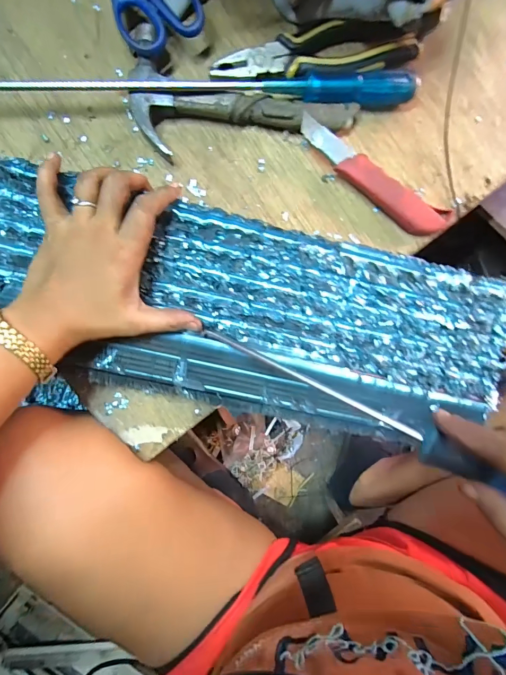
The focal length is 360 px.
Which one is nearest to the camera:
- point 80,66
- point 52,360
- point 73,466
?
point 52,360

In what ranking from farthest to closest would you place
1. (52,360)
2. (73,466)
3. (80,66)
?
(80,66) > (73,466) > (52,360)

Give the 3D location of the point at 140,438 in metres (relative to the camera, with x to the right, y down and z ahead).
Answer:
(-0.108, 0.097, 0.350)

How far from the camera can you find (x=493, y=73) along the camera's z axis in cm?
35.0

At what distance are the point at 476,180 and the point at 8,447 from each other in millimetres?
478

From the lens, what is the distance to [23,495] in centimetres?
28.1

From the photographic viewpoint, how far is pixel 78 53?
1.101ft

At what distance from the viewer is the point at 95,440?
322mm

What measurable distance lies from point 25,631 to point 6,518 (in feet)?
1.974

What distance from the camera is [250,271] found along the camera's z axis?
1.040ft

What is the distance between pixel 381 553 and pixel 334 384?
18.2 cm

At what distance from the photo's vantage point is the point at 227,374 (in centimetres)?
32.8

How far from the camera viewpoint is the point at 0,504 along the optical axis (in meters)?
0.274

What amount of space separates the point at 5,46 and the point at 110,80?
3.76 inches

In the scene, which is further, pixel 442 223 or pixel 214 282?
pixel 442 223

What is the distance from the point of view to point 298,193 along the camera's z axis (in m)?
0.350

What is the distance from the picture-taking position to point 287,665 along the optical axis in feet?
0.637

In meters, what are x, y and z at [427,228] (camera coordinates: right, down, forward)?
(0.165, -0.103, 0.345)

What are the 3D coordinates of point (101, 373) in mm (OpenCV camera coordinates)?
(-133, 31, 319)

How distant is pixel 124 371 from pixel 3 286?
0.393 feet

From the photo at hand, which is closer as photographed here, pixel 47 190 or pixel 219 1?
pixel 47 190

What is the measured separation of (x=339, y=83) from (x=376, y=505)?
1.799 feet
